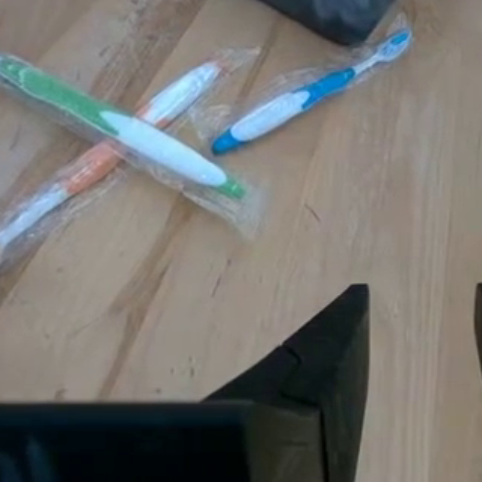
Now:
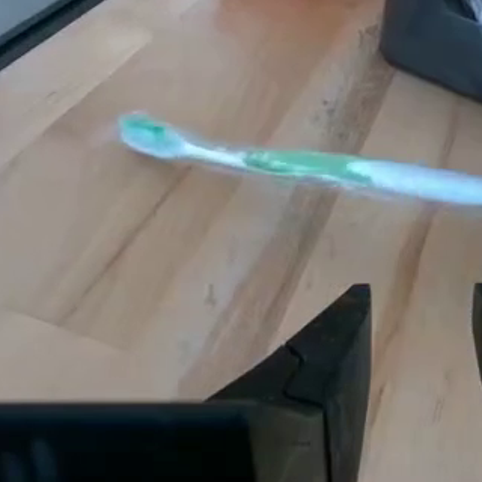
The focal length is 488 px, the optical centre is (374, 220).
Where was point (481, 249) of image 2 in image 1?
[278, 156]
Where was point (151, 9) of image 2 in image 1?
out of view
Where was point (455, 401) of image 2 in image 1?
[233, 280]
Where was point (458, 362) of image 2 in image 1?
[241, 248]
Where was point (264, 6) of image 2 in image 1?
out of view
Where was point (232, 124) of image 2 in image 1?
[24, 8]
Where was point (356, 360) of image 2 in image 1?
on the gripper
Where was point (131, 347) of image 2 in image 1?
out of view
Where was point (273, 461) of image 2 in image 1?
on the gripper
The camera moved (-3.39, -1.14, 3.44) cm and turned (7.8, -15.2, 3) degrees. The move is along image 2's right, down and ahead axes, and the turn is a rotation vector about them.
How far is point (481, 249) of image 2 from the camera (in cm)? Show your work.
Match in image 1: (278, 156)
Lens distortion: small
Without the rotation = (278, 156) rotated by (-7.8, 15.2, -3) degrees = (408, 225)
Parallax in x = 408 - 481 = -73 px
Pixels from centre = 408 - 374 = 34 px
Depth = (focal length * move right - pixels from centre * move ahead) / parallax = (488 * (-3.39) - 34 * 3.44) / (-73) = (-1654.32 - 116.96) / (-73) = -1771.28 / (-73) = 24.3 cm
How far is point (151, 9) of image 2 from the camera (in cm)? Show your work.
Match in image 1: out of view, so can't triangulate
Depth ~ 30.3 cm
